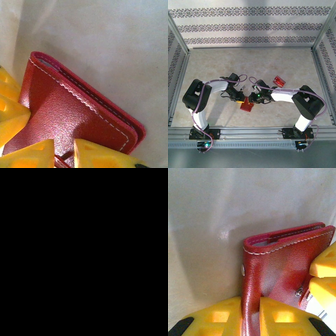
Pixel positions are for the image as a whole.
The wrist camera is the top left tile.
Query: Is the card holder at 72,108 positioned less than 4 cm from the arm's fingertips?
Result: Yep
